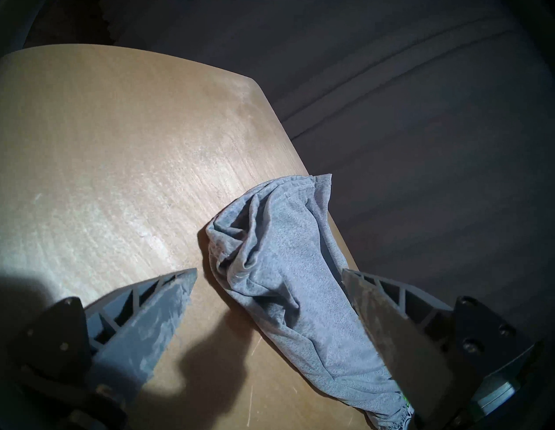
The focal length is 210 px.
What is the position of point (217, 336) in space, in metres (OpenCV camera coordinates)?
(-0.035, 0.072, 0.120)

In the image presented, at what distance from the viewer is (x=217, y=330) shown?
0.121m

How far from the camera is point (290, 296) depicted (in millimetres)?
145

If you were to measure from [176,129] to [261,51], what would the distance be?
826 millimetres

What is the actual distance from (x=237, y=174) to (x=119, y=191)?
10.9 cm

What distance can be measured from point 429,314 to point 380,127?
0.852 m

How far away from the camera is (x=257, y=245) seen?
130 millimetres

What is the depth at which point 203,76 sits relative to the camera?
0.210 m

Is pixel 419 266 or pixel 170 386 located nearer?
pixel 170 386

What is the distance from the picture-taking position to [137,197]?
0.362ft

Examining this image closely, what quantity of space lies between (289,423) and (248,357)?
6.8 cm

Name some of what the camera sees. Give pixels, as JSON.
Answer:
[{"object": "grey shorts", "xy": [279, 255]}]

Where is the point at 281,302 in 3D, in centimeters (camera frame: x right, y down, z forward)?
(0.3, 6.0, 14.4)

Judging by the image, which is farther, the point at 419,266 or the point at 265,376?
the point at 419,266

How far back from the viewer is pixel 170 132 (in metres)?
0.146

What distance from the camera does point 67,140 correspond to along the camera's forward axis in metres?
0.085

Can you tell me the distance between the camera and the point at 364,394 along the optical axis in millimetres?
199

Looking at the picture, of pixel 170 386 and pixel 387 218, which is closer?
pixel 170 386
